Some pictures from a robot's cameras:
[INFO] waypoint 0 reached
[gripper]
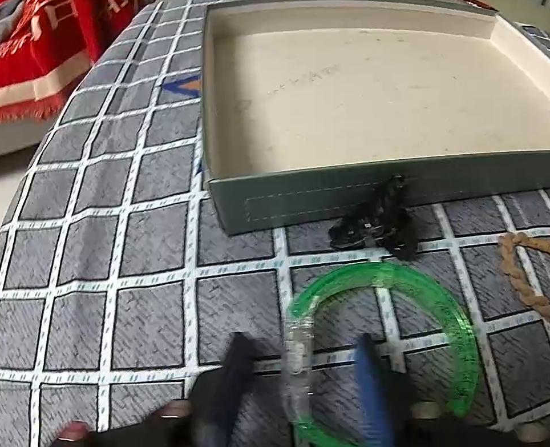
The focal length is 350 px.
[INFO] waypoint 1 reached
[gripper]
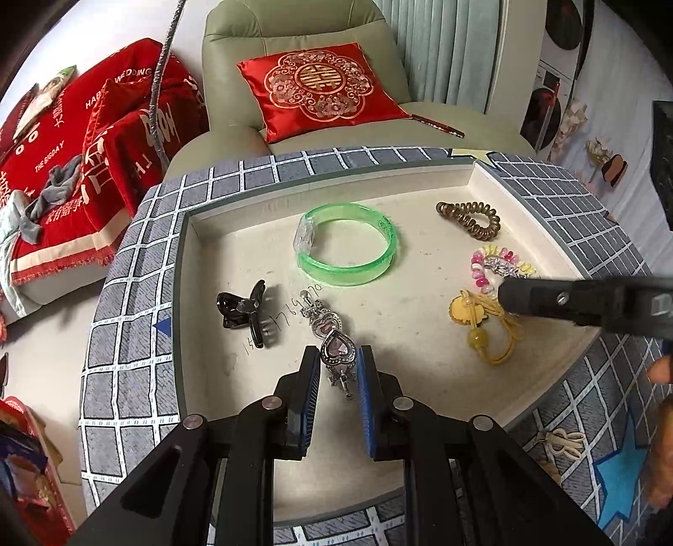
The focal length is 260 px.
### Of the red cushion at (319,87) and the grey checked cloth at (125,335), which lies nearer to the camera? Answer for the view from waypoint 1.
the grey checked cloth

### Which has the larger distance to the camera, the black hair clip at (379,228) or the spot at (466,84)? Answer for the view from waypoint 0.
the spot at (466,84)

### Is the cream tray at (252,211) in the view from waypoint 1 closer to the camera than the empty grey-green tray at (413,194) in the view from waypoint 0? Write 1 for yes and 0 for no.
0

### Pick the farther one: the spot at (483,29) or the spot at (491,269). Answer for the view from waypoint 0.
the spot at (483,29)

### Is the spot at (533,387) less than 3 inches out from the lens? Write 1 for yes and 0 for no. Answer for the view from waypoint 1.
0

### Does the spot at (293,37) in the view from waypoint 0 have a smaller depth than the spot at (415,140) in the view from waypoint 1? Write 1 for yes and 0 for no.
1

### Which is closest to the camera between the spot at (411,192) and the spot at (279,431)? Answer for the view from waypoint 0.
the spot at (279,431)

